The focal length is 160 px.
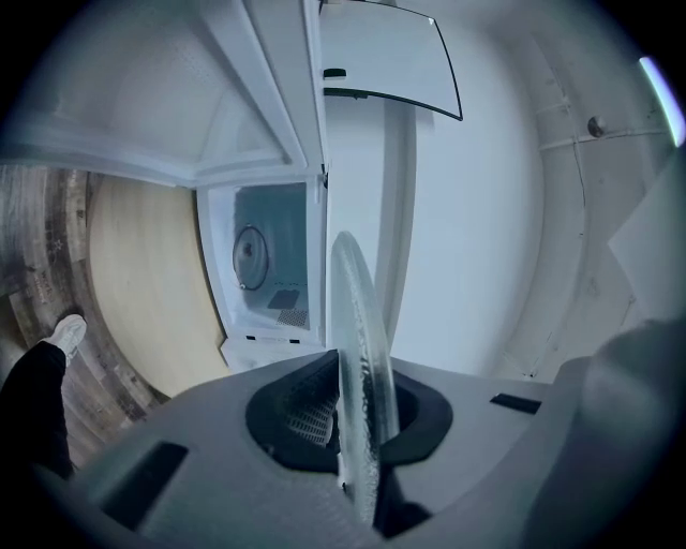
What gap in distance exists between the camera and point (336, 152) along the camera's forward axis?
2.896 ft

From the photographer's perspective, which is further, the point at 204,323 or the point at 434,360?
the point at 434,360

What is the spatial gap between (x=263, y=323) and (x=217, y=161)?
0.31 m

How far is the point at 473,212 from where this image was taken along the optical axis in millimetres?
879

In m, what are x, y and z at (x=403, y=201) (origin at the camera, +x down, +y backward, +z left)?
(-0.472, -0.976, -0.398)

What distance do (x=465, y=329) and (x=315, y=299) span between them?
1.44 meters

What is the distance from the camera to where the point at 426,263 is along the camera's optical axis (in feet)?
3.11

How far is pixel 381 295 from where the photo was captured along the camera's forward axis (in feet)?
3.73

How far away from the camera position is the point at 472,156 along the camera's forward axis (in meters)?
0.77

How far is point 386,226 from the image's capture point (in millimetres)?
1020

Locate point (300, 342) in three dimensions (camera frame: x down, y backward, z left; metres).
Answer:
(0.153, -0.332, 0.093)

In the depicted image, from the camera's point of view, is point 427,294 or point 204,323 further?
point 427,294

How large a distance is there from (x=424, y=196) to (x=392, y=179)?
0.25 m

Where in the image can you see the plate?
(359,353)

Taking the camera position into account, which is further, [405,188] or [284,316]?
[405,188]

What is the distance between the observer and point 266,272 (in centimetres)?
49.2

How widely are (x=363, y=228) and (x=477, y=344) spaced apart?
4.998 ft

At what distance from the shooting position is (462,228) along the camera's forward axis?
90.5 centimetres
